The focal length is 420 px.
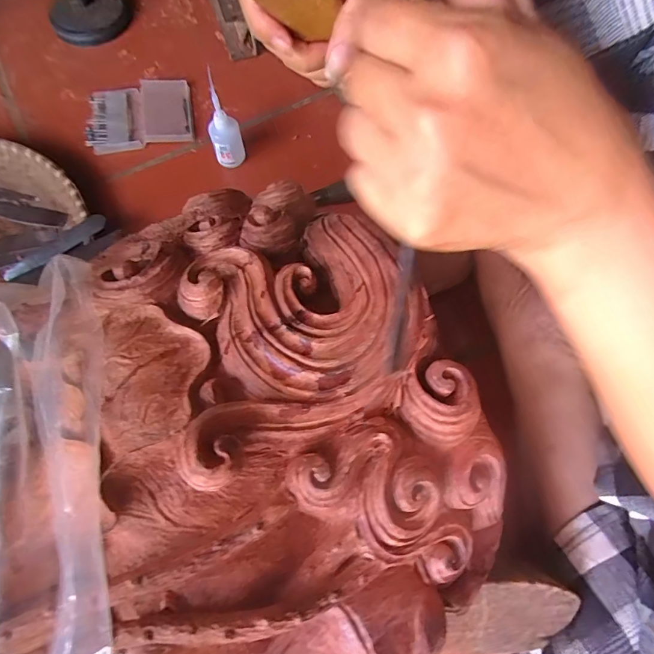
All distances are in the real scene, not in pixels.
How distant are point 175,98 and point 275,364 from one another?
51.0 cm

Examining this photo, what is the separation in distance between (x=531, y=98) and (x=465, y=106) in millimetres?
21

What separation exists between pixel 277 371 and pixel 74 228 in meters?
0.39

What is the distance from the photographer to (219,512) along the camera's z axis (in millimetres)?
193

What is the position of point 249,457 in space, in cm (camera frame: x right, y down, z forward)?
(-3.7, 6.3, 20.1)

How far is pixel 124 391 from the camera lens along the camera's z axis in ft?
0.69

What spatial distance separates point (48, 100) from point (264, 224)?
20.10 inches

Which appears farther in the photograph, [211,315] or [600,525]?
[600,525]

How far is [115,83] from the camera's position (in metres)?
0.59

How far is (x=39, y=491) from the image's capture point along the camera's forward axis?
0.695 ft

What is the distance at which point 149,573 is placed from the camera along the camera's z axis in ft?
0.57

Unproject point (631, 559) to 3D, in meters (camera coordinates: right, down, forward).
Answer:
(0.213, 0.163, 0.295)

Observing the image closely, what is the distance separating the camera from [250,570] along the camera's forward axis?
189mm

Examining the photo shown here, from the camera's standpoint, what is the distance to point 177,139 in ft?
1.79

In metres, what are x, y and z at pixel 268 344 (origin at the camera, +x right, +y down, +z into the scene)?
(-0.030, 0.009, 0.214)

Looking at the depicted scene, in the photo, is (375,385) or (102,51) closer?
(375,385)

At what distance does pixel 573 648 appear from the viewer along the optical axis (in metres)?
0.28

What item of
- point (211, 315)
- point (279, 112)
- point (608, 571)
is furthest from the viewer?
point (279, 112)

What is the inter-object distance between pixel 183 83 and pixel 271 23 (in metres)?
0.41

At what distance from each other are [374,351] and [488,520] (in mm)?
123

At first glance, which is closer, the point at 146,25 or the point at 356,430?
the point at 356,430

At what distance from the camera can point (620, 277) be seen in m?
0.16

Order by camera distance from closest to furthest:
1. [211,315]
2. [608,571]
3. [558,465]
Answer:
[211,315], [608,571], [558,465]
